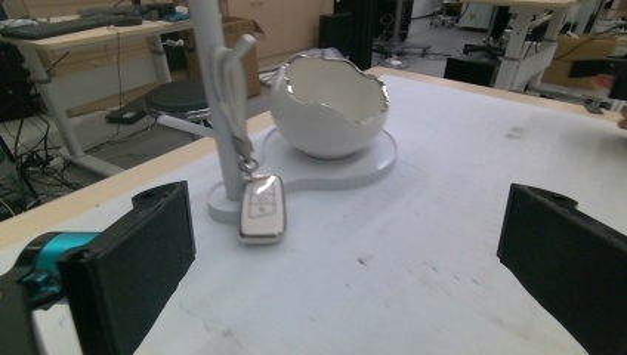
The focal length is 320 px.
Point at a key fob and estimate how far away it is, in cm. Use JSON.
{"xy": [262, 207], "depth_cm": 29.2}
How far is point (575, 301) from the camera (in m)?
0.068
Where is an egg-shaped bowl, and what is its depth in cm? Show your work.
Position in the image: (330, 111)
Endpoints: (277, 72), (374, 138)
Size in pixels = √((374 − 277)² + (138 − 72)²) = 117 px
Actual size ≈ 12.5 cm
Depth = focal length × actual size ÷ size in pixels = 320 × 12.5 ÷ 117 = 34.2 cm
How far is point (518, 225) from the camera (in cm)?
8.6
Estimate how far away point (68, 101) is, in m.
1.471
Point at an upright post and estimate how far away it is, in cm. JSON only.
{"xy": [207, 89], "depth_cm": 25.3}
